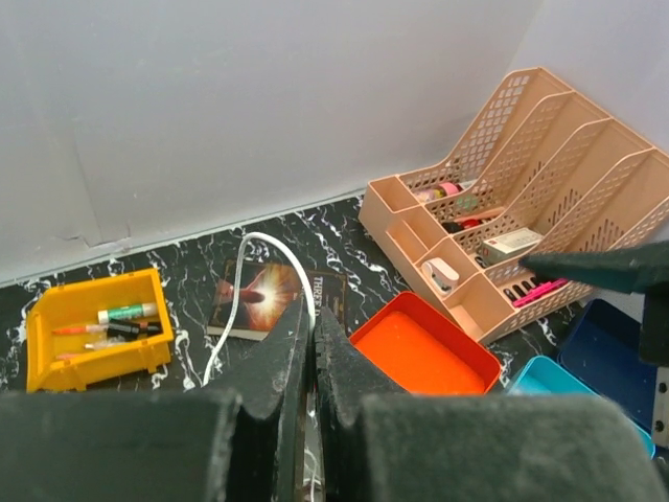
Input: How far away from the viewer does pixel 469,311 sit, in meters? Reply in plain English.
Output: Pixel 469,311 has a depth from the camera of 0.761 m.
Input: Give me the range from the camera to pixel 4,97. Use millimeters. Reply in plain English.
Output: Pixel 4,97 has a depth from the camera of 507 mm.
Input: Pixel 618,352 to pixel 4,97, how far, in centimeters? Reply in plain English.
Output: The estimated distance from pixel 4,97 to pixel 618,352 is 96.7 cm.
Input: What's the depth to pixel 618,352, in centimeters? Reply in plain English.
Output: In this image, the depth of pixel 618,352 is roughly 77.2 cm.
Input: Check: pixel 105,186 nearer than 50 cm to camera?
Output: Nope.
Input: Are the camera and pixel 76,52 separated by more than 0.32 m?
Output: Yep.
